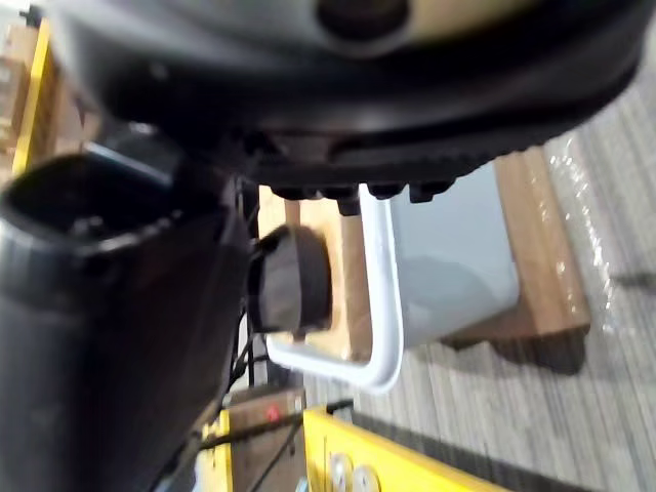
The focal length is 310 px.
Work out how far the point at column 31, row 382 is from the camera's viewpoint.
4.0 cm
Work out how far the point at column 536, row 405 is from the camera's viewpoint.
67.9 cm
Work out how far the point at column 98, row 438 is from the camera's viewpoint.
4.4 cm
Work out how far the point at column 233, row 167 is from the camera's viewpoint.
6.2 cm
Work out how far the point at column 228, row 67 is from the camera's viewpoint.
4.4 cm
Work out how far the point at column 98, row 418 is from the camera's viewpoint.
4.4 cm
